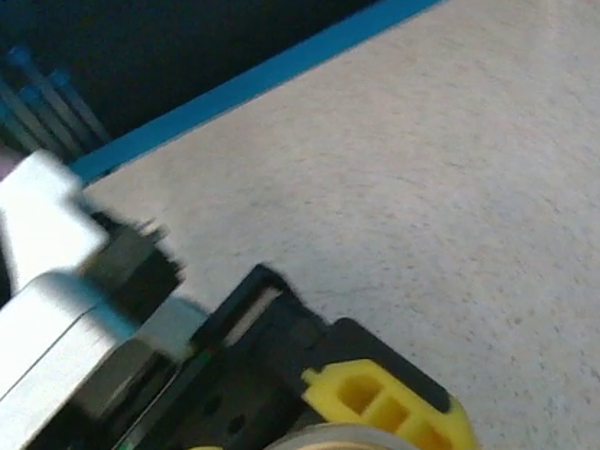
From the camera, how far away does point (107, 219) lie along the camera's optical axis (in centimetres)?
12.8

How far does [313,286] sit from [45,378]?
1.207 ft

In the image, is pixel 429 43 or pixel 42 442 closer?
pixel 42 442

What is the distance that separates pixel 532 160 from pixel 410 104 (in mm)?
145

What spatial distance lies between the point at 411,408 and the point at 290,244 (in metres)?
0.363

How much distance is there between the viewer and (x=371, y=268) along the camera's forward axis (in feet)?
1.506

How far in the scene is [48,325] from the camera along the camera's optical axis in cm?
10.6

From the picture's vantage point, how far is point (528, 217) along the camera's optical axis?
443 millimetres

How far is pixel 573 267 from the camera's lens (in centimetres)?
40.2

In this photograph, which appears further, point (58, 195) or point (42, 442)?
point (58, 195)

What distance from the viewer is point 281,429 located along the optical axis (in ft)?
0.515

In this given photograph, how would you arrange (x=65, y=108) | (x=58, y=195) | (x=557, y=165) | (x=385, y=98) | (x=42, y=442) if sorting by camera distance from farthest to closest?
(x=65, y=108)
(x=385, y=98)
(x=557, y=165)
(x=58, y=195)
(x=42, y=442)

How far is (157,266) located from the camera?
0.125m

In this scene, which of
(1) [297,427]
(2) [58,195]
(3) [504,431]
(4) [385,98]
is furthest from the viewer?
(4) [385,98]

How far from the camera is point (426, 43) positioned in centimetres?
62.9

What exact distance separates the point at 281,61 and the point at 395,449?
2.223ft

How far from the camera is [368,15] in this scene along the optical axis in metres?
0.719

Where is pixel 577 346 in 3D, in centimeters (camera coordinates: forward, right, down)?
(36.4, 18.8, 8.2)

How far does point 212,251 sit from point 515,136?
0.294 meters

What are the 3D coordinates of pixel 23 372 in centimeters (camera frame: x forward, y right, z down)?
(10.3, -5.0, 2.7)

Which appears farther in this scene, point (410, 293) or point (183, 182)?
point (183, 182)

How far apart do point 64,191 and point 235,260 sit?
0.385 metres

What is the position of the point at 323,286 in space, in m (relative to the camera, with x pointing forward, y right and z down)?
(0.462, 0.020, 0.051)
